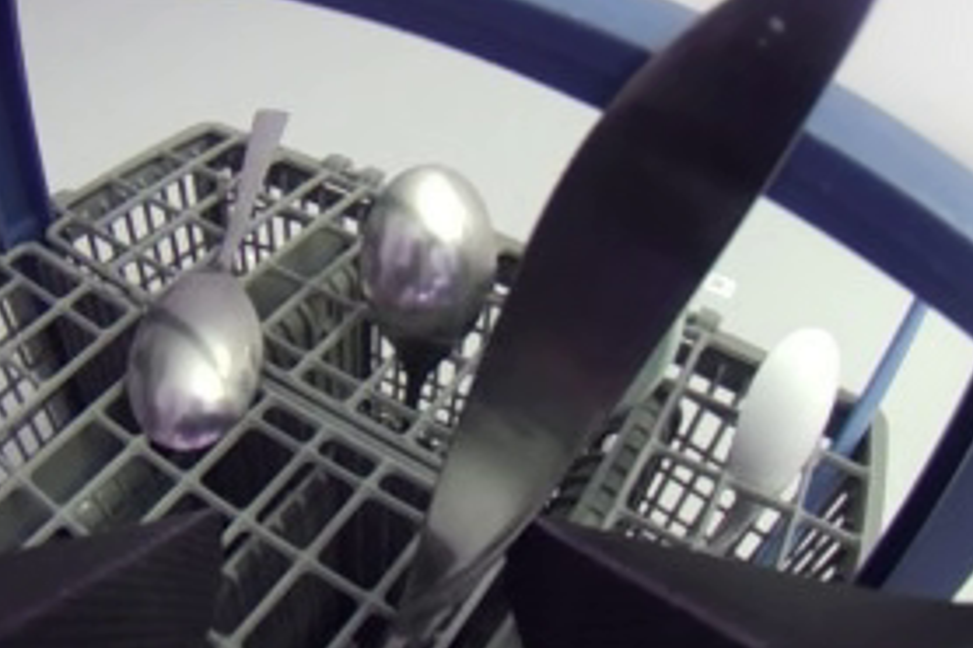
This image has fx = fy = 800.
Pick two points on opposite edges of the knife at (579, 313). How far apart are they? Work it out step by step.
True size ≈ 1.6 cm
Endpoints: (516, 271), (647, 359)
Apparent size = √((647 − 516)² + (359 − 271)²) = 158 px
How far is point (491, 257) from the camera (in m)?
0.164
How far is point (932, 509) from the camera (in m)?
0.081
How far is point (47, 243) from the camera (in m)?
0.200
